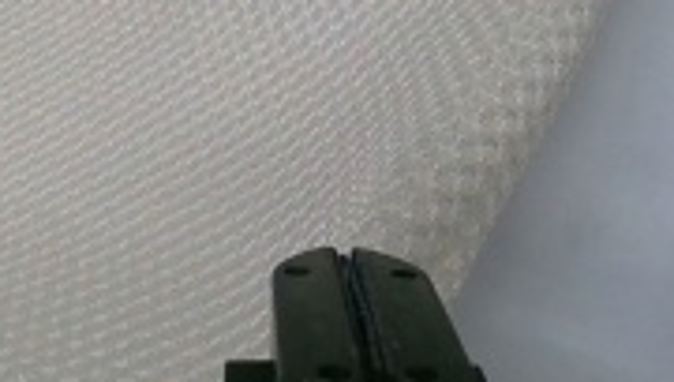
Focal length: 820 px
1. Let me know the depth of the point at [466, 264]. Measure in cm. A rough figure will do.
roughly 14 centimeters
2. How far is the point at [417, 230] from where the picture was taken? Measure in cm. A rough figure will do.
roughly 13 centimeters
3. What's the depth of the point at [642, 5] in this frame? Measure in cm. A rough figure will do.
roughly 18 centimeters
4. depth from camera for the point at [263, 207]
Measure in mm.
roughly 166 millimeters
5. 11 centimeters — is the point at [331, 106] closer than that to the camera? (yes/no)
no
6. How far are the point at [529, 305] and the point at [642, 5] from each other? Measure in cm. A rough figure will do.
roughly 7 centimeters
